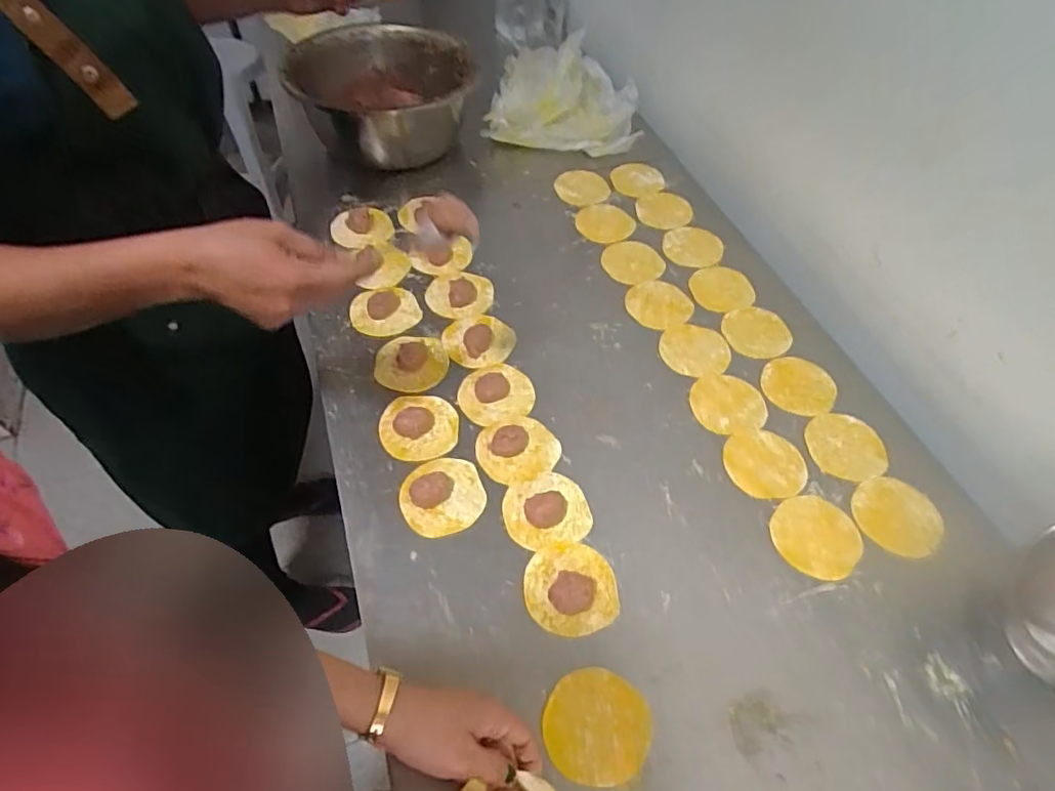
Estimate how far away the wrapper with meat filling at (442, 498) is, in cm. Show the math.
Edge pixels: (398, 498), (486, 498)
Actual span ≈ 8.6 cm
Span in the image = 486 − 398 = 88 px
Focal length ≈ 600 px
Depth = focal length × actual span ÷ span in the image = 600 × 8.6 ÷ 88 = 58.6 cm
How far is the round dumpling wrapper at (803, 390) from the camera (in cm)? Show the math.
Edge pixels: (760, 386), (836, 386)
Actual span ≈ 8.8 cm
Span in the image = 836 − 760 = 76 px
Depth = focal length × actual span ÷ span in the image = 600 × 8.8 ÷ 76 = 69.5 cm
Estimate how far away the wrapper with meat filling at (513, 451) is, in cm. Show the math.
Edge pixels: (475, 451), (562, 451)
Actual span ≈ 8.9 cm
Span in the image = 562 − 475 = 87 px
Depth = focal length × actual span ÷ span in the image = 600 × 8.9 ÷ 87 = 61.4 cm
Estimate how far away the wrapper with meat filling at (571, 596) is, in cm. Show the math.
Edge pixels: (523, 592), (618, 592)
Actual span ≈ 8.4 cm
Span in the image = 618 − 523 = 95 px
Depth = focal length × actual span ÷ span in the image = 600 × 8.4 ÷ 95 = 53.1 cm
